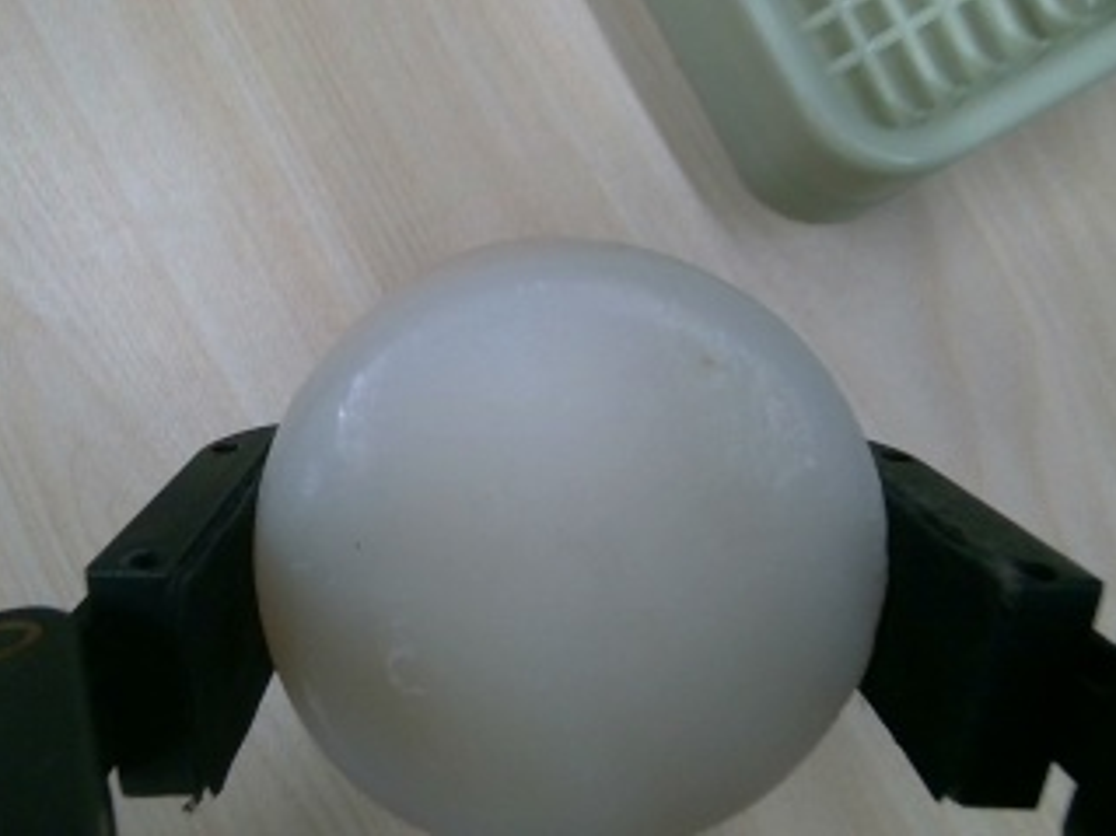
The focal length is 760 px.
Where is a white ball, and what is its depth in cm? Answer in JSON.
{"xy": [571, 512], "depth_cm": 7.1}
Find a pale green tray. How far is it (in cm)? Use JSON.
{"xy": [813, 110], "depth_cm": 13.1}
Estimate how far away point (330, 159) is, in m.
0.165
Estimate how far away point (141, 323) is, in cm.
16.8
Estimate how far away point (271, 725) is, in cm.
17.2
